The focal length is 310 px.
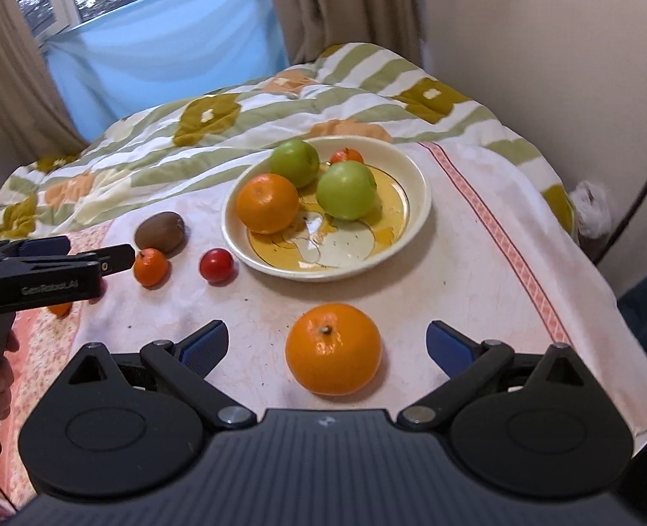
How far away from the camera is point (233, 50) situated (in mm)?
1187

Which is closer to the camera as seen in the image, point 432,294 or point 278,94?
point 432,294

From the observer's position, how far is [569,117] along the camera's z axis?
59.1cm

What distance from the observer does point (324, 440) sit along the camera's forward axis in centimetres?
5.2

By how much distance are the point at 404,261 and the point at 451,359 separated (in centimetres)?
16.3

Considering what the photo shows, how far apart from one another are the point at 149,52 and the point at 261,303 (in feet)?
4.895

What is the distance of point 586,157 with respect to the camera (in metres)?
0.590

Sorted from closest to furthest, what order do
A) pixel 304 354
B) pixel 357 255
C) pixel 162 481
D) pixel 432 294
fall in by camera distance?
pixel 162 481, pixel 304 354, pixel 432 294, pixel 357 255

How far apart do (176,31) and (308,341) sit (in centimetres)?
153.6

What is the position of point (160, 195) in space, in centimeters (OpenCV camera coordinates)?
(-42.9, -17.4, 74.0)

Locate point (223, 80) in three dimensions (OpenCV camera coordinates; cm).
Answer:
(-48.2, -86.5, 127.1)

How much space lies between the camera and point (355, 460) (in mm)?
46

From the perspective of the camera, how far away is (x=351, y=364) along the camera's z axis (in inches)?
7.09

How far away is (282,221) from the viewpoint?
0.281 m

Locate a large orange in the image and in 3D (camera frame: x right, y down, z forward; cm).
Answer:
[332,349], at (0.6, 5.1, 18.2)

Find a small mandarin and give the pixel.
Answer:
(346, 155)

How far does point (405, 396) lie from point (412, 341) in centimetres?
4.3

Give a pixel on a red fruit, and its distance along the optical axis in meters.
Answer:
[216,265], 0.271 meters

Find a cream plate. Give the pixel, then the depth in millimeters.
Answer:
(420, 200), 271 millimeters

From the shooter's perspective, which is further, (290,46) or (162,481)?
(290,46)

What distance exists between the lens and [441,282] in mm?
248
